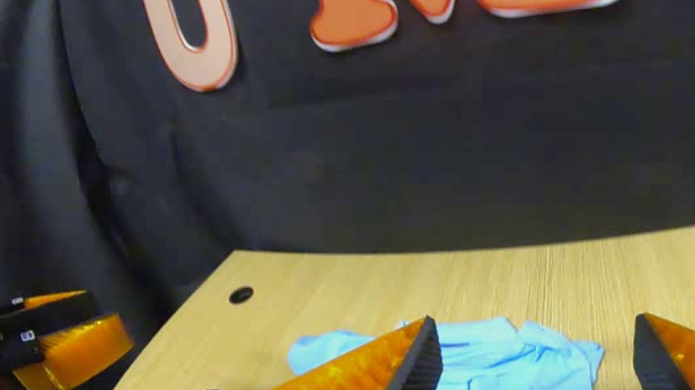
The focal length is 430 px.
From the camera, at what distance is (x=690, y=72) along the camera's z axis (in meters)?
0.29

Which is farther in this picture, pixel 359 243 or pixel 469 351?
pixel 359 243

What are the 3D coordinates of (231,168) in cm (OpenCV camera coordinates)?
(-20.2, -4.3, 70.4)

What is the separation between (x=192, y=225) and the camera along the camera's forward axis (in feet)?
2.77

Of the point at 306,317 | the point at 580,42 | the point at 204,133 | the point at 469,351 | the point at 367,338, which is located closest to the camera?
the point at 580,42

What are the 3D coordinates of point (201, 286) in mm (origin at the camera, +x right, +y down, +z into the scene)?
(-312, 208, 805)

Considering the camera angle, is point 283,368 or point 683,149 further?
point 283,368

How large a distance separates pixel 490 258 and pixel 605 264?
0.540 feet

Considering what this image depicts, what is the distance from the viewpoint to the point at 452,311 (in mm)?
510

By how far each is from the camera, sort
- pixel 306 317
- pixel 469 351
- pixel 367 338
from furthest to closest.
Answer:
pixel 306 317 → pixel 367 338 → pixel 469 351

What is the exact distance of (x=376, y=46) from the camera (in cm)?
43.5

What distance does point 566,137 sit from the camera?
0.41 metres

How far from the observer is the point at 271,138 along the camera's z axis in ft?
2.01

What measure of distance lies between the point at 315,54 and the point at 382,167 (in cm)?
18.4

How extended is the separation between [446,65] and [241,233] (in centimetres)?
57.3

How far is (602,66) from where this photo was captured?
1.089ft

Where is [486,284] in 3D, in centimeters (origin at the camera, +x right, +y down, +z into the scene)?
(17.5, 13.7, 52.7)

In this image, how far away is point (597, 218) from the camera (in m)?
0.47

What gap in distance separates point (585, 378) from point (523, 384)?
0.200 ft

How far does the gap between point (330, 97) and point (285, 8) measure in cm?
13.7

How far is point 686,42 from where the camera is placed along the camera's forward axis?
271 mm

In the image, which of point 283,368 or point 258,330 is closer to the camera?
point 283,368

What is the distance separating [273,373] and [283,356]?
3.5 centimetres
